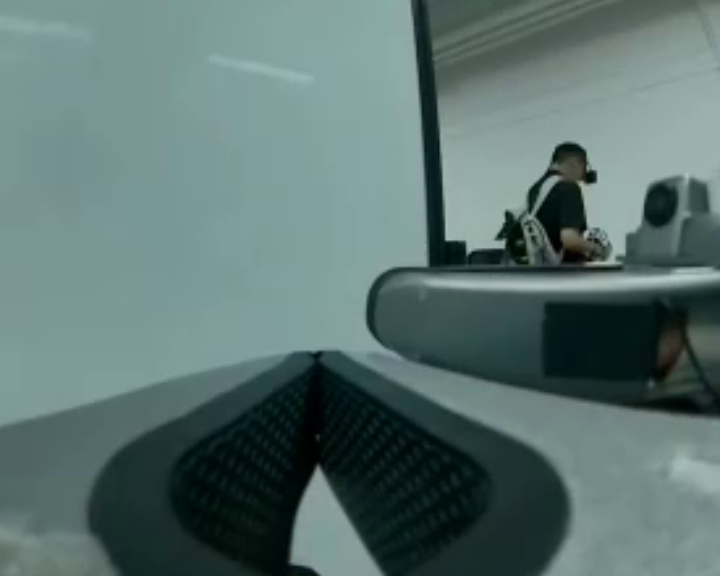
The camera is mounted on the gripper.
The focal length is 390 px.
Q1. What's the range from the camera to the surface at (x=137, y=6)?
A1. 0.17 metres

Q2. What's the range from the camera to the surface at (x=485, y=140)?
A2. 3.08 metres

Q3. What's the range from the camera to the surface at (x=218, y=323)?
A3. 0.24 metres

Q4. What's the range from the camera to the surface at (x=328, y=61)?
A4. 0.25 metres

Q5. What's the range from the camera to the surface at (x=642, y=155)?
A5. 2.33 metres

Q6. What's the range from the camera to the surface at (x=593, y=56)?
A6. 2.40 metres

